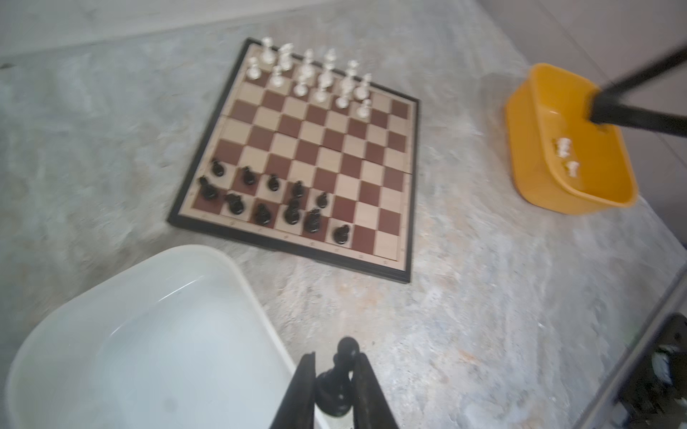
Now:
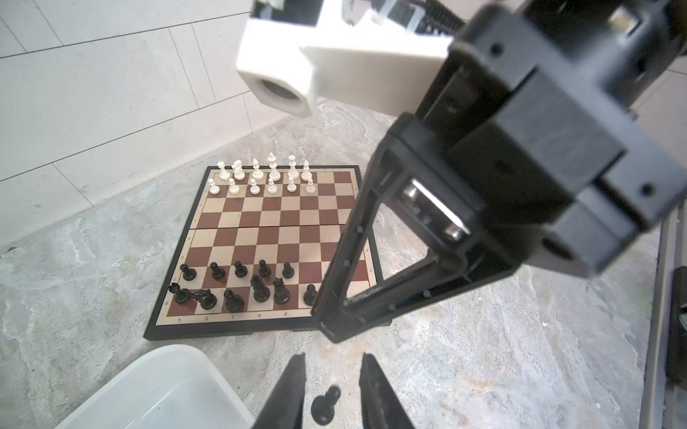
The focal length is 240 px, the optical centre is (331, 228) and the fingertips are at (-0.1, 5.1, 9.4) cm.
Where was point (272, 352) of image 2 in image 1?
[292, 274]
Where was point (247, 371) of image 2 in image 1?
[265, 285]
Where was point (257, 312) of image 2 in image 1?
[284, 233]
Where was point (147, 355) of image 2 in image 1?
[176, 247]
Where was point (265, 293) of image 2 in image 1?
[295, 216]
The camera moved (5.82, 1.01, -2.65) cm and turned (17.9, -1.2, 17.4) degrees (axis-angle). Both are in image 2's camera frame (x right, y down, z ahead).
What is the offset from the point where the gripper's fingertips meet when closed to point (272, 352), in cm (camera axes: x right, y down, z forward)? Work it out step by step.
In image 1: (292, 274)
Lens distortion: small
Corrected for the turn = (292, 274) rotated by (-17.9, 1.2, -17.4) degrees = (322, 369)
Disparity in x = 322 - 272 = 50 px
Pixels from centre = 322 - 331 = -9 px
Depth = (focal length * move right - pixels from centre * move ahead) / disparity = (240 * 5.82 - (-9) * (-2.65)) / 50 = (1396.8 - 23.85) / 50 = 1372.95 / 50 = 27.5 cm
Right of the camera ~ -6.7 cm
Down from the camera ~ 13.3 cm
Offset = (right, down, depth) - fingertips = (-6.7, 13.3, 27.5) - (-0.1, 5.1, 9.4) = (-6.6, 8.2, 18.1) cm
Would closing now pinch that exact spot? no
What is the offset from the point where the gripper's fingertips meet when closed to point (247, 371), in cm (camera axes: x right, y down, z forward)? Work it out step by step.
In image 1: (265, 285)
Lens distortion: small
Corrected for the turn = (265, 285) rotated by (-17.9, 1.2, -17.4) degrees = (296, 392)
Disparity in x = 296 - 247 = 49 px
Pixels from centre = 296 - 331 = -35 px
Depth = (focal length * move right - pixels from centre * move ahead) / disparity = (240 * 5.82 - (-35) * (-2.65)) / 49 = (1396.8 - 92.75) / 49 = 1304.05 / 49 = 26.6 cm
Right of the camera ~ -9.3 cm
Down from the camera ~ 14.8 cm
Offset = (right, down, depth) - fingertips = (-9.3, 14.8, 26.6) - (-0.1, 5.1, 9.4) = (-9.2, 9.7, 17.2) cm
Would closing now pinch that exact spot? no
